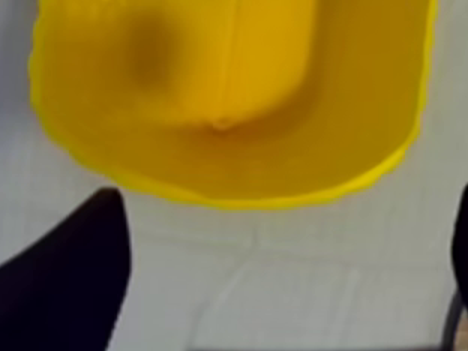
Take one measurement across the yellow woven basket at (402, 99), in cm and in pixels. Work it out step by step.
True size ≈ 19.3 cm
Edge pixels: (39, 12), (435, 12)
Apparent size = 435 − 39 = 396 px
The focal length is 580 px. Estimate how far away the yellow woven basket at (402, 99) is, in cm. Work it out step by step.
Distance from the camera = focal length × true size ÷ apparent size = 580 × 19.3 ÷ 396 = 28.3 cm
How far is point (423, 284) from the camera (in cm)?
39.9
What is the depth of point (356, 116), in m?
0.333
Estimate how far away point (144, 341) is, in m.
0.380
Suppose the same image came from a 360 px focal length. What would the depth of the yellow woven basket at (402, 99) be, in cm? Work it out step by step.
Distance from the camera = focal length × true size ÷ apparent size = 360 × 19.3 ÷ 396 = 17.5 cm
